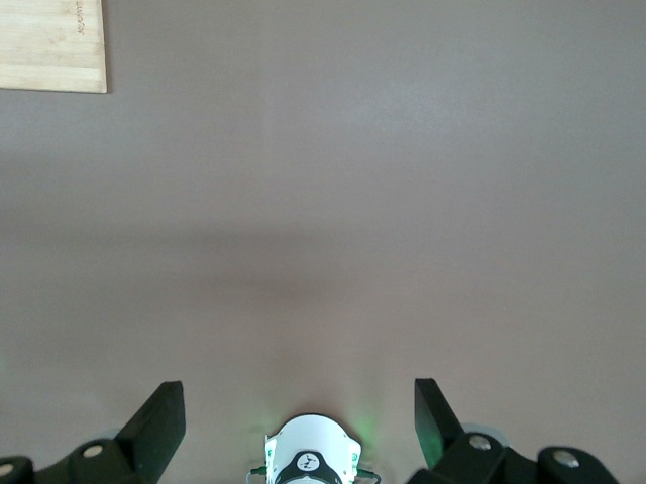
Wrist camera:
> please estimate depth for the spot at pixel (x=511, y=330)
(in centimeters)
I'd say 70.9 cm.
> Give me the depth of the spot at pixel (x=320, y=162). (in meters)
Its depth is about 0.658 m.
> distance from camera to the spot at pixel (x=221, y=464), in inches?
Roughly 31.5 in from the viewpoint.
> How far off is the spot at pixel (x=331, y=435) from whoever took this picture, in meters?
Close to 0.736 m.
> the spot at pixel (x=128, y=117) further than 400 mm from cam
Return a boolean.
true
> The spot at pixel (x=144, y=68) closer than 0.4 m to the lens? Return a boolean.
false
